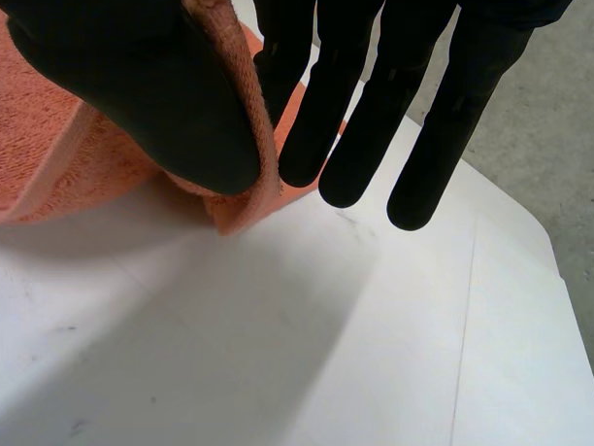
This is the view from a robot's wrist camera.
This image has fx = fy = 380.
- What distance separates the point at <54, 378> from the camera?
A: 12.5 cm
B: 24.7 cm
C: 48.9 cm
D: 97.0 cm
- A: 12.5 cm
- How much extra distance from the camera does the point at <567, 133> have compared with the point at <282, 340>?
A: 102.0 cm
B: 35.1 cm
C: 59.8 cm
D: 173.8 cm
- B: 35.1 cm
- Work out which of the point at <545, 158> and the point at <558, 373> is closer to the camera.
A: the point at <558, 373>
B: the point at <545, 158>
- A: the point at <558, 373>
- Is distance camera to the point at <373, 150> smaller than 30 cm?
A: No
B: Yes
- B: Yes
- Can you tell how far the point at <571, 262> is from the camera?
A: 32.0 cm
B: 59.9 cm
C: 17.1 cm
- B: 59.9 cm
